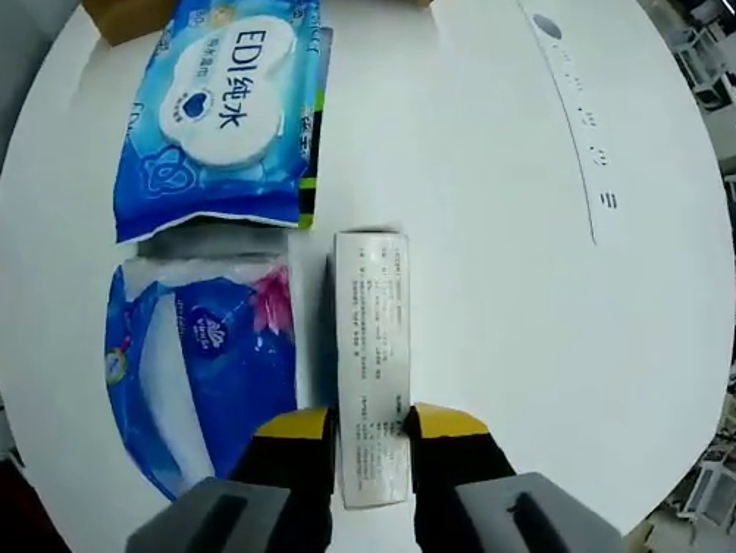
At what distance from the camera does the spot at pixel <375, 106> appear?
Its depth is about 17.9 cm.

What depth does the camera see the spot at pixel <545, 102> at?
20.3 cm or so.

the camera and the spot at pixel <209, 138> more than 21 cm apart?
No.

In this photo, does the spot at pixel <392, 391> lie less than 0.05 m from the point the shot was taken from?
No.

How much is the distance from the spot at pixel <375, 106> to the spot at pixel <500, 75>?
The distance is about 11.8 cm.

